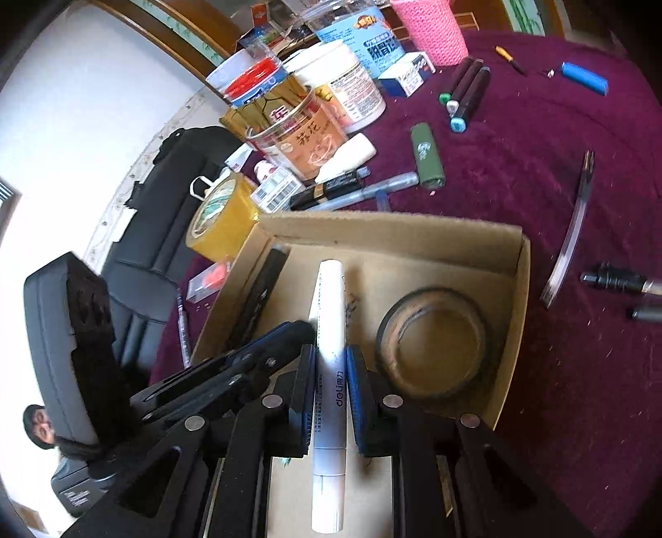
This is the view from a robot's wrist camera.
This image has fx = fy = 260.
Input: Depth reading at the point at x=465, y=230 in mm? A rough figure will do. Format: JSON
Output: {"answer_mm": 103}
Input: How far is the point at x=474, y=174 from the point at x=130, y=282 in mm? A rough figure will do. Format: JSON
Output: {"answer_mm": 1185}
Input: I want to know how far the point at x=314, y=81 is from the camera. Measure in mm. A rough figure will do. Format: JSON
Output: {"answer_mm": 200}
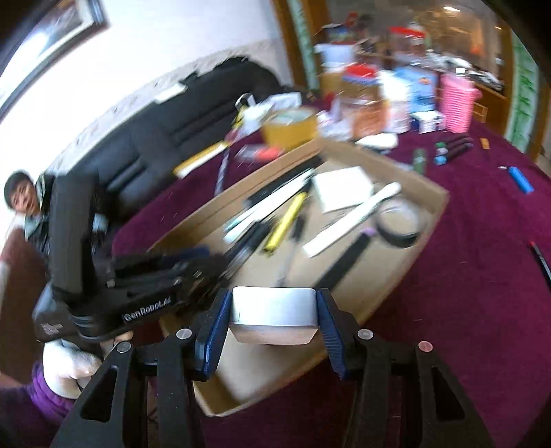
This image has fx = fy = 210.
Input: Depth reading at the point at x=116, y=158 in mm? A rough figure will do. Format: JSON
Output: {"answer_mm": 814}
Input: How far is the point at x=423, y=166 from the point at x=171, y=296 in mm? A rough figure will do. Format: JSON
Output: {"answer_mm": 358}
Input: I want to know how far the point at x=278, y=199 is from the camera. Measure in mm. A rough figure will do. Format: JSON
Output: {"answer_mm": 270}
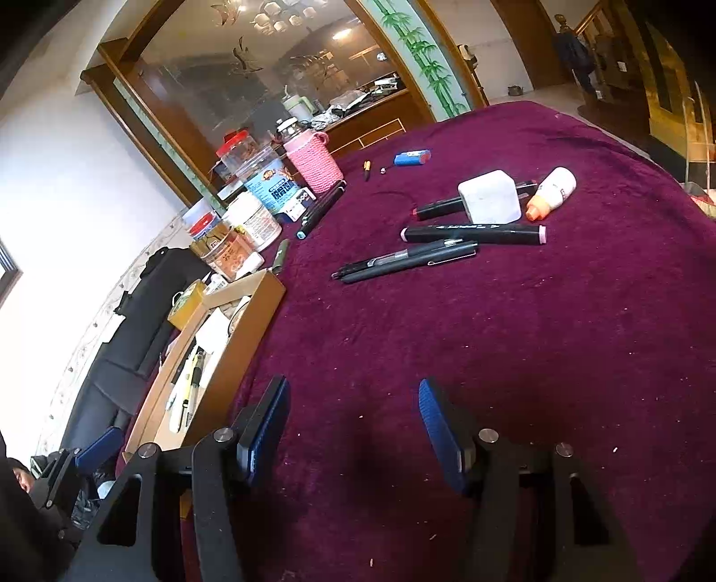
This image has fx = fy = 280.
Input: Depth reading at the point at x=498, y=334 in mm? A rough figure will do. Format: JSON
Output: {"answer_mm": 161}
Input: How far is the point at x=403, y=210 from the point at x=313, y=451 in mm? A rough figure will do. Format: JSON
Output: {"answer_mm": 294}
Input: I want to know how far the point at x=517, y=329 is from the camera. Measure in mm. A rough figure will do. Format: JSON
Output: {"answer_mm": 155}
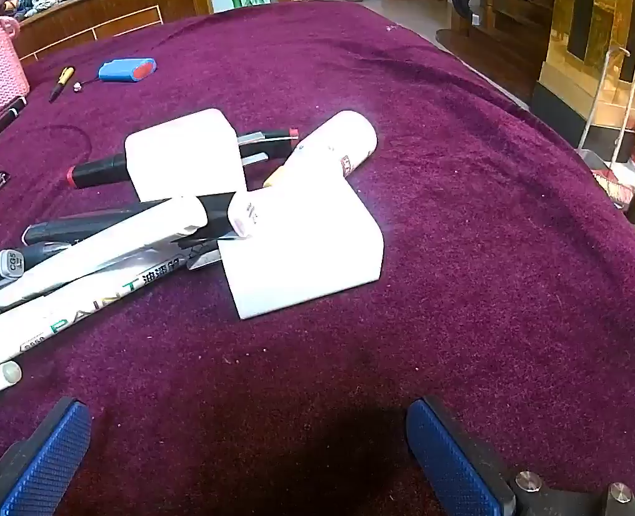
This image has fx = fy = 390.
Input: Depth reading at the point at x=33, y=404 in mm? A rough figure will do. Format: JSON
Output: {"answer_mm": 114}
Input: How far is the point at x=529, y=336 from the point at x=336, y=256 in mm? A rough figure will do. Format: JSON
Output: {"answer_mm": 84}
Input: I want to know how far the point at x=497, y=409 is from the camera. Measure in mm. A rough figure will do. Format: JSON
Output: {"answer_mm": 115}
